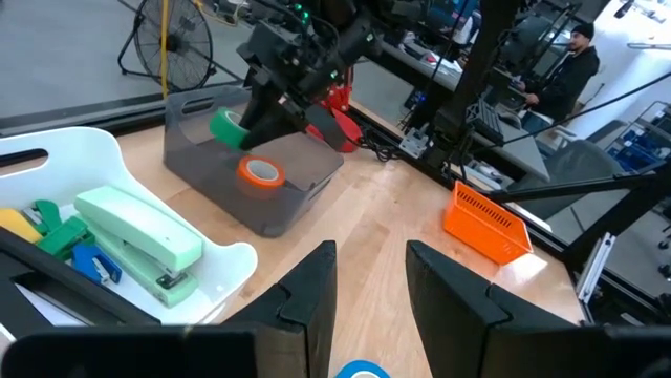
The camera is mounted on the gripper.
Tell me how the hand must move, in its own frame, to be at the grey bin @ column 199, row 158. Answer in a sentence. The hand-frame displacement from the fingertips to the grey bin @ column 199, row 158 is 0.165 meters to the left, 0.037 meters down and 0.269 meters forward.
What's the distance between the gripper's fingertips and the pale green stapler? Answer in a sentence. The Euclidean distance from the gripper fingertips to the pale green stapler is 0.218 meters.
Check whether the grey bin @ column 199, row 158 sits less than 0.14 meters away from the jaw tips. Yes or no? no
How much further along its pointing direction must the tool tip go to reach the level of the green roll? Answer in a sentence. The axial distance from the jaws to the green roll is 0.298 meters.
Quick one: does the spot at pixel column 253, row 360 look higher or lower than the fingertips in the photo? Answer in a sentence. In the photo, the spot at pixel column 253, row 360 appears lower than the fingertips.
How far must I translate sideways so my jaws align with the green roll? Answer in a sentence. Measured left/right from the fingertips, the green roll sits 0.141 meters to the left.
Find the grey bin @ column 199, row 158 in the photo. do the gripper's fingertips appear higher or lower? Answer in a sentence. In the photo, the gripper's fingertips appear lower than the grey bin @ column 199, row 158.
